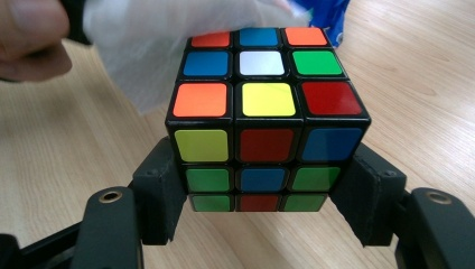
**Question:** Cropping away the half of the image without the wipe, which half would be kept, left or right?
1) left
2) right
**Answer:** 1

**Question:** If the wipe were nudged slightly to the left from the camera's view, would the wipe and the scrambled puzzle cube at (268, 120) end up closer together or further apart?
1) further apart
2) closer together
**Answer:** 1

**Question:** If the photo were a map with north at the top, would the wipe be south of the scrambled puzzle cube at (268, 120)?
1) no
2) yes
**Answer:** 1

